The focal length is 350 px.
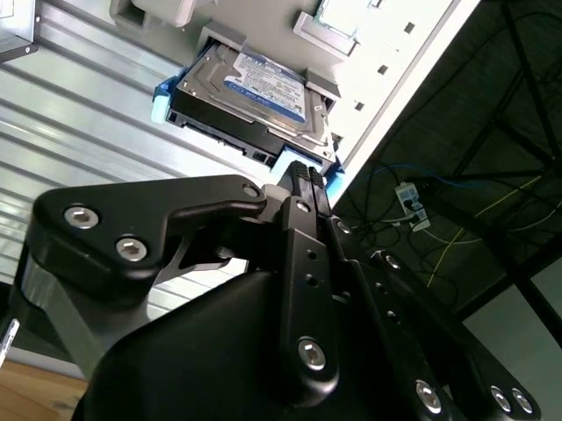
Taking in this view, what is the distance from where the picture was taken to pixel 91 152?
1.264 feet

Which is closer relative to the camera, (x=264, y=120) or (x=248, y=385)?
(x=248, y=385)

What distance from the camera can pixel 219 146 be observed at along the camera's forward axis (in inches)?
14.85

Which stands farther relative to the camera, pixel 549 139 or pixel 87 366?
pixel 549 139

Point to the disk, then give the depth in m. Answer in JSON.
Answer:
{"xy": [249, 89], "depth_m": 0.230}

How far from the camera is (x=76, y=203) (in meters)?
0.074

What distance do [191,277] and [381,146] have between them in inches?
37.97

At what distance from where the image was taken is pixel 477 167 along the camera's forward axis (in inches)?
50.00

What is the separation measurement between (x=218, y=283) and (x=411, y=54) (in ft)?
1.229

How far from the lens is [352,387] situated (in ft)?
0.231

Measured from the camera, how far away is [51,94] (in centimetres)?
34.9

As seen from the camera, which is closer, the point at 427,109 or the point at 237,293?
the point at 237,293

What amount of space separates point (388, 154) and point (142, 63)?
1.088 m

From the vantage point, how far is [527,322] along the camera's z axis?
4.895ft

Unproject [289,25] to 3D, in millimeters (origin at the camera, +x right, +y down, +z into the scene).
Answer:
(8, -160, 301)

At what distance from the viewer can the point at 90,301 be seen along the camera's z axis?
0.069 metres

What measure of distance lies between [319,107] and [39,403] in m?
1.111

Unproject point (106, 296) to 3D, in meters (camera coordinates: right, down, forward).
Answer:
(-0.035, 0.018, 0.069)
